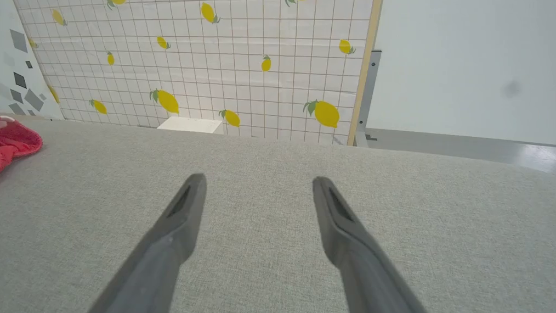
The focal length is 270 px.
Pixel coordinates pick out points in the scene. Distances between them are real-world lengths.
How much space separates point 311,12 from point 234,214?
667 mm

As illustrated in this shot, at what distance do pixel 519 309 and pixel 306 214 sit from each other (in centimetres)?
18.3

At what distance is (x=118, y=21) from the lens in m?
0.847

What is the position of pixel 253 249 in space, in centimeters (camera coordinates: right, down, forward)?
(-2.3, 8.7, 25.2)

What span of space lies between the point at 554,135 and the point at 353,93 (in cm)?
74.8

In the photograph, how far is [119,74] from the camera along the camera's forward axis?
0.954 meters

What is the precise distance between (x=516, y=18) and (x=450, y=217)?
2.887ft

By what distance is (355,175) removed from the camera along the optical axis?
362 mm

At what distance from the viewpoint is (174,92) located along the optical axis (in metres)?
0.957

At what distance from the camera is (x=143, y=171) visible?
350 mm

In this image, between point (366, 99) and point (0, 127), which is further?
point (366, 99)

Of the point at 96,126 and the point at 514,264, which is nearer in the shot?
the point at 514,264

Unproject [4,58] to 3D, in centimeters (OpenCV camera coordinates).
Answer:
(-115.2, -41.6, 99.6)

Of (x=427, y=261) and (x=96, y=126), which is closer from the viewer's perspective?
(x=427, y=261)

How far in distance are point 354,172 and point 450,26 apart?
78.8cm

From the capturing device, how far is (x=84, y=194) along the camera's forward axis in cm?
30.4

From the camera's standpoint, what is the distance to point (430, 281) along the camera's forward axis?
236 millimetres

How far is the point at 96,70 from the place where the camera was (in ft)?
3.150

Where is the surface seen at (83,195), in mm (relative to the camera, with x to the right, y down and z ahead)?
(-236, 47, 304)

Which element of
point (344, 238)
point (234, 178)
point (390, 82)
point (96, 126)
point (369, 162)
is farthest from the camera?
point (390, 82)

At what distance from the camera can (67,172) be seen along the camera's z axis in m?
0.342

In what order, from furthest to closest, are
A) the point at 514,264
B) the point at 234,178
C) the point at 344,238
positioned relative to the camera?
the point at 234,178
the point at 514,264
the point at 344,238

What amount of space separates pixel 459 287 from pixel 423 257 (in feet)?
0.110
